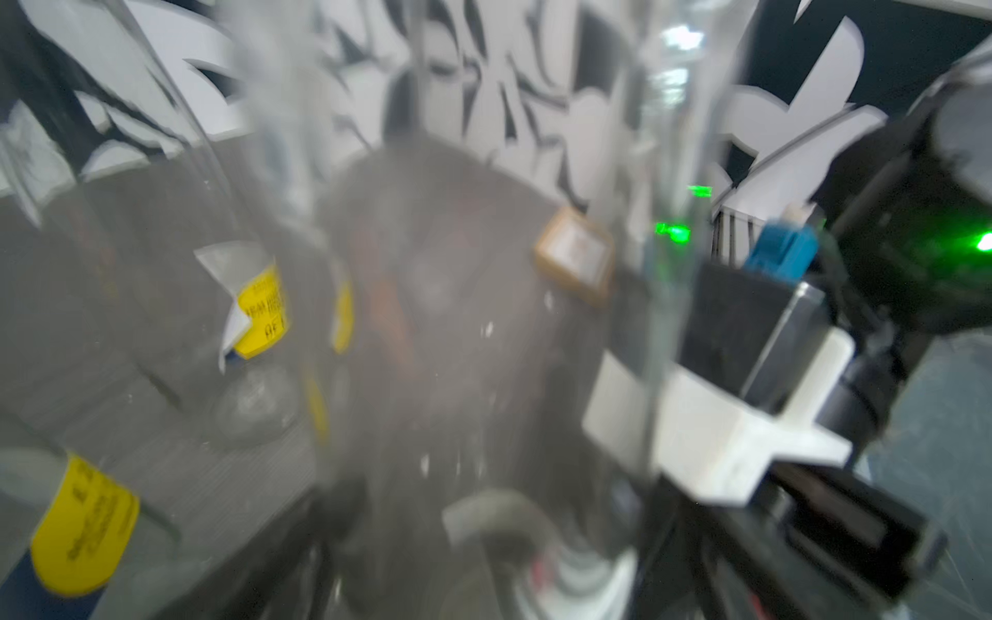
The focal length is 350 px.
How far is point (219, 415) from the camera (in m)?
0.243
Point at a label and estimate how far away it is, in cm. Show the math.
Position in the image: (260, 300)
Edge pixels: (260, 353), (266, 267)
Apparent size = sqrt((266 - 260)^2 + (353 - 267)^2) = 86 px
True size ≈ 4.4 cm
Depth = focal length * true size / apparent size = 350 * 4.4 / 86 = 17.9 cm
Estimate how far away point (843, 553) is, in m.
0.110
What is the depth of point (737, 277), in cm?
7.4
